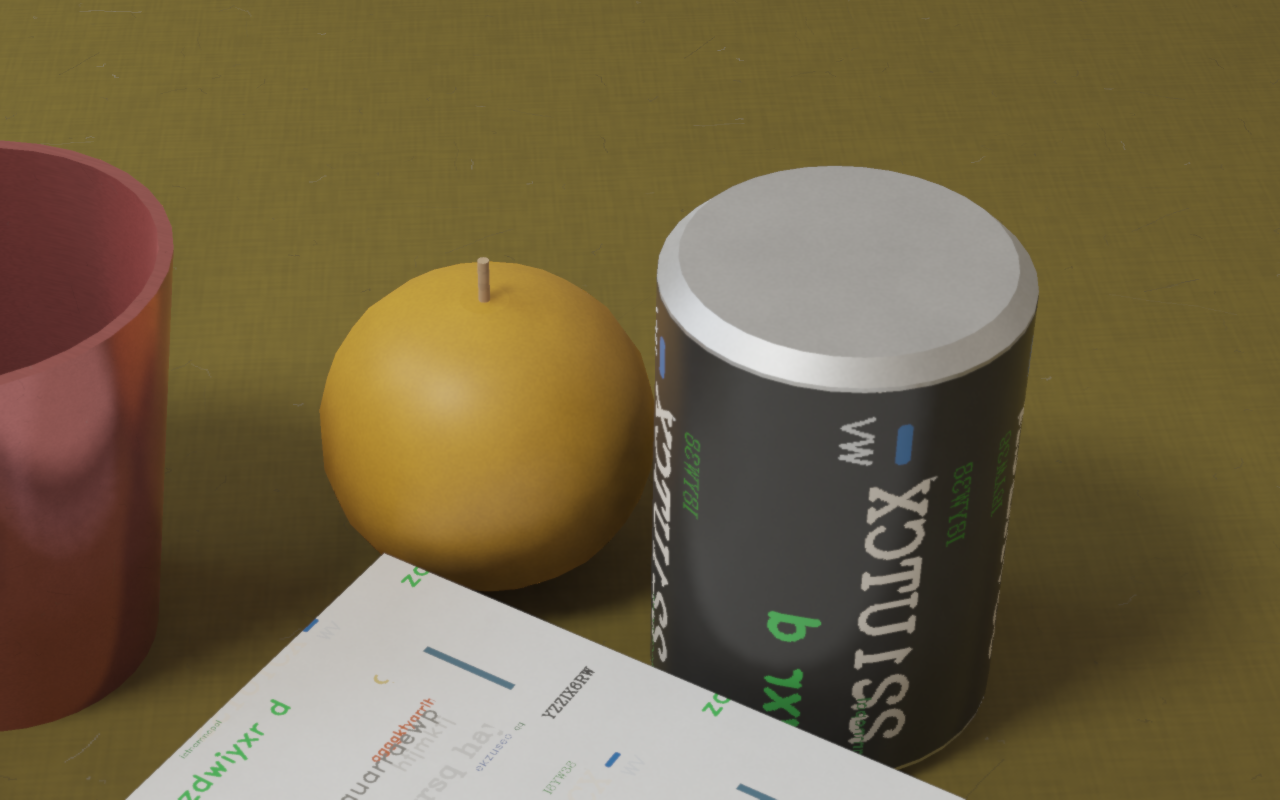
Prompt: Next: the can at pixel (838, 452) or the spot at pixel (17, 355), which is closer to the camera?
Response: the can at pixel (838, 452)

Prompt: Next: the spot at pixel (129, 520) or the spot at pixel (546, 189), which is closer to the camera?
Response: the spot at pixel (129, 520)

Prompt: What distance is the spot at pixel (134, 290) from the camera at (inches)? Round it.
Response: about 21 inches

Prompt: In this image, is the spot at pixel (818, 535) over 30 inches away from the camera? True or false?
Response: false

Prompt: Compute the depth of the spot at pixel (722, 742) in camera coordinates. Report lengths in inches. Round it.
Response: about 19 inches

